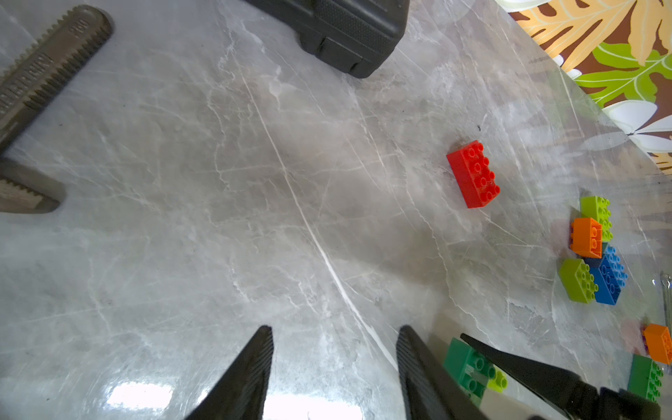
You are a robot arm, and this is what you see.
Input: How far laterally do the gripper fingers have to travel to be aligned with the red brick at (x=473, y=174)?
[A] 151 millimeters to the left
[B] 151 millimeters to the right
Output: B
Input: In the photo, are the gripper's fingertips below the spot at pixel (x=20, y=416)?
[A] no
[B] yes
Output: A
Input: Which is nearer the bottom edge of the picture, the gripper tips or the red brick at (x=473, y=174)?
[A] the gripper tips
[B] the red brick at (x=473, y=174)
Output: A
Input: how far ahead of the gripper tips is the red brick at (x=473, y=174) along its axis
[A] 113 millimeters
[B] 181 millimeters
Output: B
